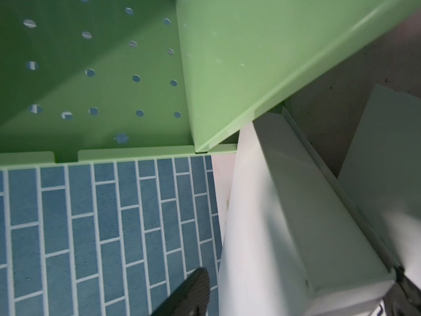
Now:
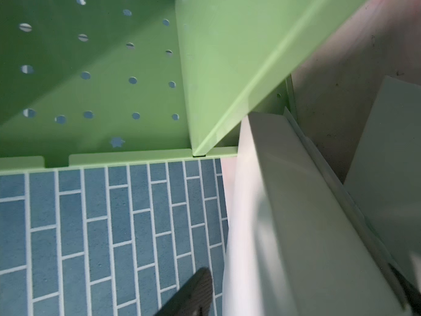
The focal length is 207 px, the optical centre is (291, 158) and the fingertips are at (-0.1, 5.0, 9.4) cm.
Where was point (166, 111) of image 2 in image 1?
[168, 109]
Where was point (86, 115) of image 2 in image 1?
[91, 111]
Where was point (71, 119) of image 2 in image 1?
[77, 115]
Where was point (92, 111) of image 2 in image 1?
[97, 108]
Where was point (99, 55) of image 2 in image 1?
[103, 53]
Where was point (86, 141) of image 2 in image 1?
[91, 137]
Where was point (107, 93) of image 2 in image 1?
[111, 91]
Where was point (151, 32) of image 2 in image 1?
[153, 31]
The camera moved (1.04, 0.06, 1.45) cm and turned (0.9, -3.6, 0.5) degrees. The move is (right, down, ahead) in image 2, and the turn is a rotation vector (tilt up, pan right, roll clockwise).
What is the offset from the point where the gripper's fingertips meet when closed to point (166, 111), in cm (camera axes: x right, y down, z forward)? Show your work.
Match in image 1: (168, 109)
Lens distortion: small
Without the rotation = (168, 109) rotated by (-0.9, 3.6, -0.5) degrees = (185, 115)
Disparity in x = 185 − 166 = 19 px
Pixels from centre = 185 − 291 = -106 px
Depth = (focal length × move right − pixels from centre × move ahead) / disparity = (207 × 1.04 − (-106) × 1.45) / 19 = (215.28 − (-153.7)) / 19 = 368.98 / 19 = 19.4 cm
Right of the camera ≈ -11.8 cm
Down from the camera ≈ -4.1 cm
Offset = (right, down, depth) − fingertips = (-11.8, -4.1, 19.4) − (-0.1, 5.0, 9.4) = (-11.7, -9.1, 10.0) cm
Between the fingers? no
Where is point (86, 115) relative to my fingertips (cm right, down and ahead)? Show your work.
Match in image 1: (91, 111)
Lens distortion: small
Without the rotation = (91, 111) rotated by (-0.9, 3.6, -0.5) degrees = (115, 118)
Disparity in x = 115 − 86 = 29 px
Pixels from centre = 115 − 291 = -176 px
Depth = (focal length × move right − pixels from centre × move ahead) / disparity = (207 × 1.04 − (-176) × 1.45) / 29 = (215.28 − (-255.2)) / 29 = 470.48 / 29 = 16.2 cm
Right of the camera ≈ -16.2 cm
Down from the camera ≈ -3.2 cm
Offset = (right, down, depth) − fingertips = (-16.2, -3.2, 16.2) − (-0.1, 5.0, 9.4) = (-16.1, -8.2, 6.8) cm
Between the fingers? no
